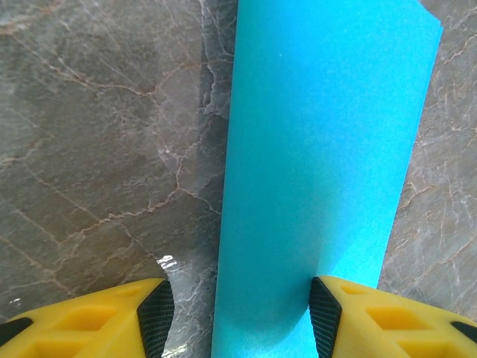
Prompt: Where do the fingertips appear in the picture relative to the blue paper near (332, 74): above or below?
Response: In the picture, the fingertips are below the blue paper near (332, 74).

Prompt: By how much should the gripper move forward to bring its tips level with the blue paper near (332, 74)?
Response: About 0.024 m.

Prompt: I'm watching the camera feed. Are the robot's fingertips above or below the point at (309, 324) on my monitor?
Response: The robot's fingertips appear above the point at (309, 324) in the camera image.

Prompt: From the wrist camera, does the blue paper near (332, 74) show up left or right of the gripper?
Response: I'd say right.

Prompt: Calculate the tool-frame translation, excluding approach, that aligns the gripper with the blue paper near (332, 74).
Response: You'd move 0.028 m right and 0.062 m up.

